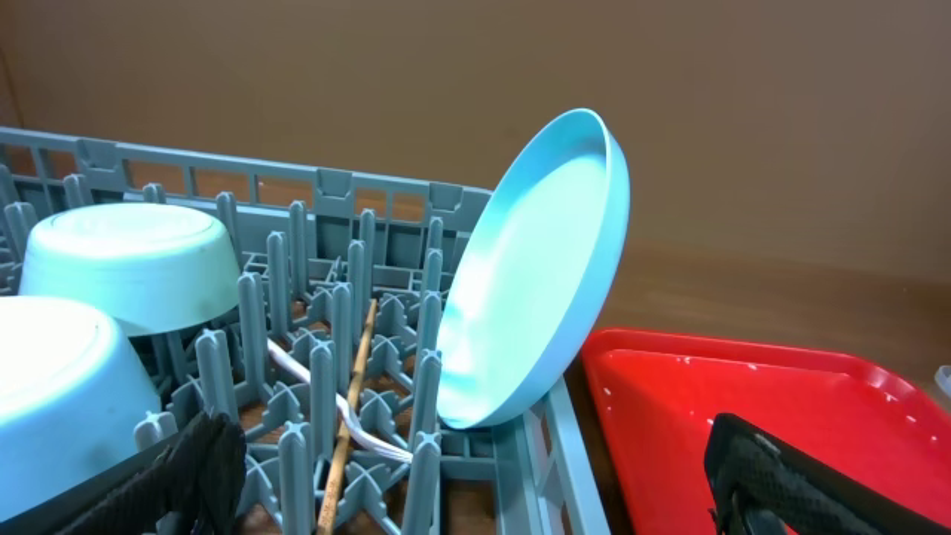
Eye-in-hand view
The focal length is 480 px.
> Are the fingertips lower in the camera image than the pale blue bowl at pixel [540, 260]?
Yes
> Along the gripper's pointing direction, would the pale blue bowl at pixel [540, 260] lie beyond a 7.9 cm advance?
Yes
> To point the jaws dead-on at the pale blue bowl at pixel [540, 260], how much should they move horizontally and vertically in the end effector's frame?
Right: 3.9 cm / down: 5.2 cm
